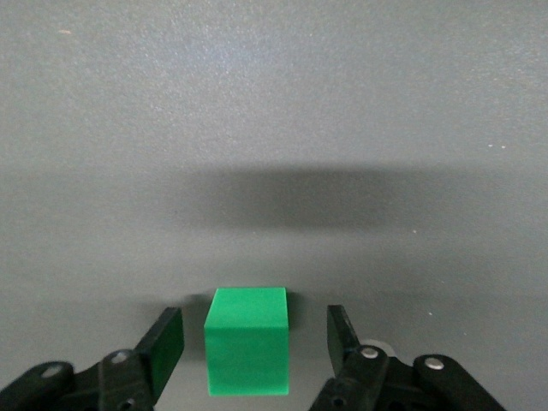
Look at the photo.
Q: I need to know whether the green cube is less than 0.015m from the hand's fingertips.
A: Nope
